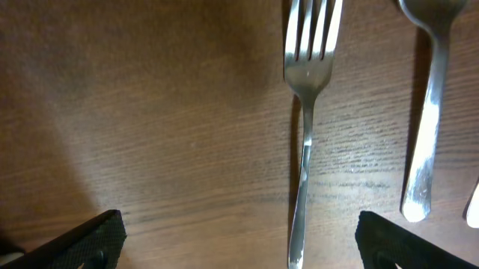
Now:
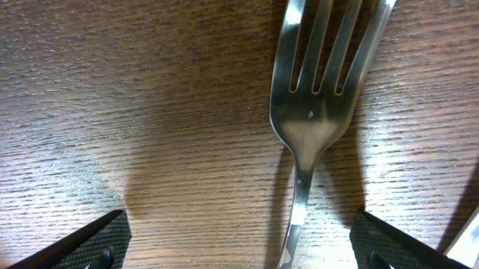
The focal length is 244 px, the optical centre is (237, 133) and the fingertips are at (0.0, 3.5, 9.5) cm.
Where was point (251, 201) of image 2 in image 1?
[277, 140]
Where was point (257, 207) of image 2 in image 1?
[281, 144]
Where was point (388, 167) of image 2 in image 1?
[359, 105]
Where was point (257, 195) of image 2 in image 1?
[281, 135]
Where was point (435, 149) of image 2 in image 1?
[385, 90]
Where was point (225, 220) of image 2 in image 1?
[261, 157]
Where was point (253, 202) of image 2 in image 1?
[278, 141]
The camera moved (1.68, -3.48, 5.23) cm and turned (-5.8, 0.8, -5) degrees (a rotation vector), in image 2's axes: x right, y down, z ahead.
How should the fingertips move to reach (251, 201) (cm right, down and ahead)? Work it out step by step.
Match in image 1: (277, 140)
Lens distortion: small
Without the rotation = (277, 140) rotated by (5.8, -0.8, 5) degrees = (274, 119)
Parallax in y = 119 - 201 = -82 px
Pixels from centre = 119 - 133 = -14 px
Depth = (focal length * move down - pixels from centre * move ahead) / parallax = (244 * (-3.48) - (-14) * 5.23) / (-82) = (-849.12 - (-73.22)) / (-82) = -775.9 / (-82) = 9.5 cm
Right of the camera = (x - centre x) * depth / focal length = (251 - 237) * 9.5 / 244 = 0.5 cm
Down from the camera = (y - centre y) * depth / focal length = (201 - 133) * 9.5 / 244 = 2.6 cm
Offset = (right, down, depth) - fingertips = (0.5, 2.6, 9.5) - (0.0, 3.5, 9.5) = (0.5, -0.9, 0.0) cm
Between the fingers? yes
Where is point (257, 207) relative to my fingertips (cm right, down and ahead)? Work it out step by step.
Match in image 1: (281, 144)
Lens distortion: small
Without the rotation = (281, 144) rotated by (5.8, -0.8, 5) degrees = (277, 123)
Parallax in y = 123 - 207 = -84 px
Pixels from centre = 123 - 133 = -10 px
Depth = (focal length * move down - pixels from centre * move ahead) / parallax = (244 * (-3.48) - (-10) * 5.23) / (-84) = (-849.12 - (-52.3)) / (-84) = -796.82 / (-84) = 9.5 cm
Right of the camera = (x - centre x) * depth / focal length = (257 - 237) * 9.5 / 244 = 0.8 cm
Down from the camera = (y - centre y) * depth / focal length = (207 - 133) * 9.5 / 244 = 2.9 cm
Offset = (right, down, depth) - fingertips = (0.8, 2.9, 9.5) - (0.0, 3.5, 9.5) = (0.8, -0.6, 0.0) cm
Between the fingers? yes
